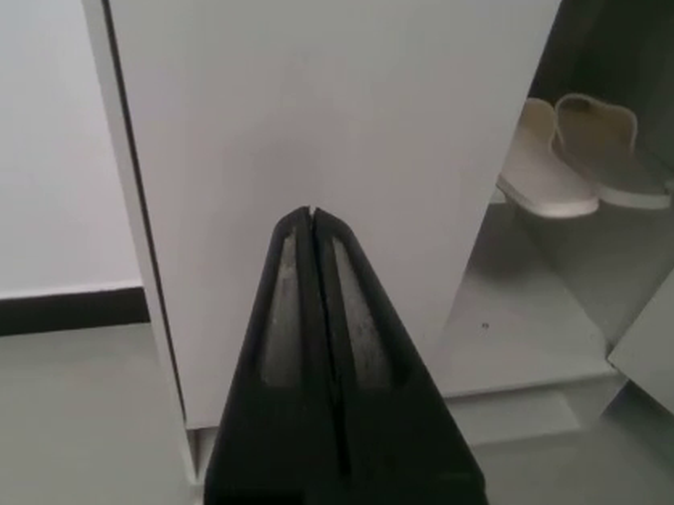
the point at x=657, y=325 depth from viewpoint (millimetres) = 571
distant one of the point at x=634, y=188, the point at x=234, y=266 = point at x=634, y=188
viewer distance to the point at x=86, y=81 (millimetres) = 529
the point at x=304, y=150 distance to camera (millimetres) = 323
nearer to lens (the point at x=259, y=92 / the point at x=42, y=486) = point at x=259, y=92
